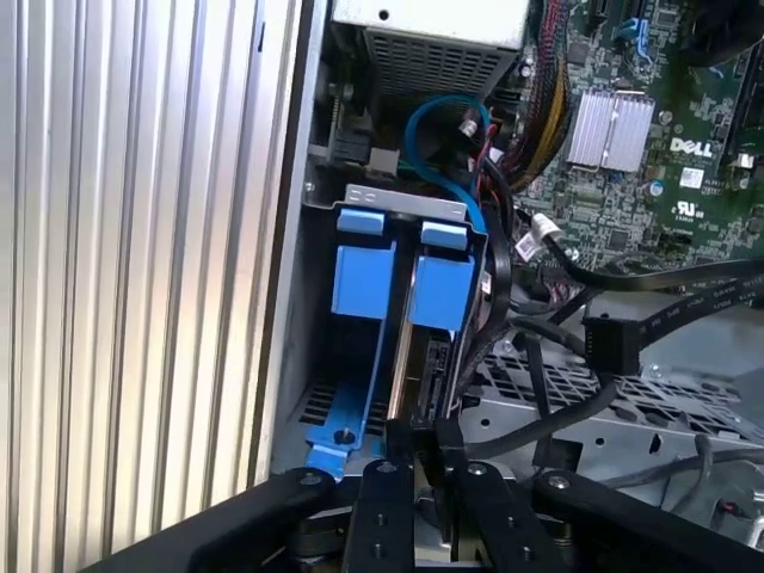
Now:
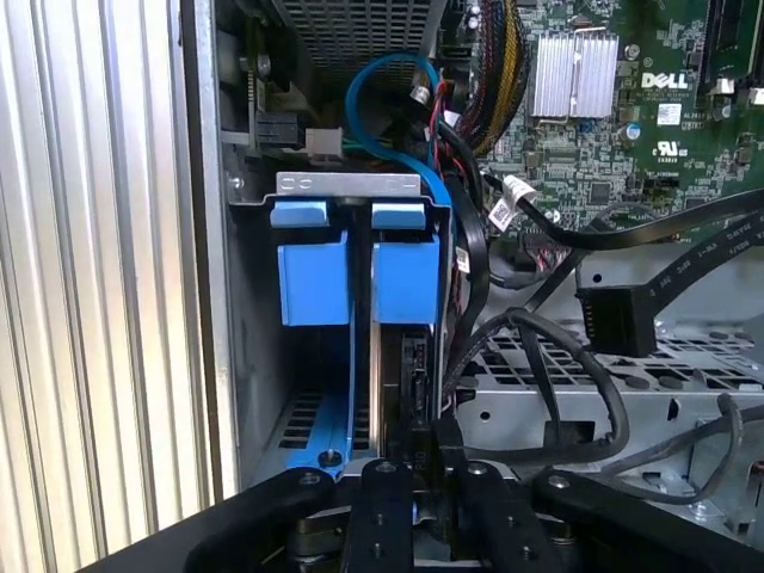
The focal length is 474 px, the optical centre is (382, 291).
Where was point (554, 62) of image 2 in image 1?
[593, 116]
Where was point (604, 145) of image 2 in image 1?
[628, 196]
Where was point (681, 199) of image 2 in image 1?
[692, 256]
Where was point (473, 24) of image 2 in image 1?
[525, 73]
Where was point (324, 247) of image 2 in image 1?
[376, 252]
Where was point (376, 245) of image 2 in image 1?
[421, 257]
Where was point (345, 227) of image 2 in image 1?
[394, 238]
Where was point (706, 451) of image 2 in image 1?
[679, 485]
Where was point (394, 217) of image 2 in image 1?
[440, 236]
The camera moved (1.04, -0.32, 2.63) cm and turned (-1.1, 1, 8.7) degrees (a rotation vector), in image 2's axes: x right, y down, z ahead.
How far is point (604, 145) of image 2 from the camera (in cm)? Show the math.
Same point in image 1: (628, 196)
Lens distortion: small
With the camera's turn undone = (628, 196) rotated by (1.1, -1, -8.7) degrees = (601, 152)
Disparity in y = 152 - 145 = 7 px, too small to triangulate
Estimated depth ≈ 27.0 cm
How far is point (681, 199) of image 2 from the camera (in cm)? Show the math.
Same point in image 1: (692, 256)
Lens distortion: small
With the camera's turn undone = (692, 256) rotated by (1.1, -1, -8.7) degrees = (672, 202)
Disparity in x = 672 - 681 = -9 px, too small to triangulate
Estimated depth ≈ 27.8 cm
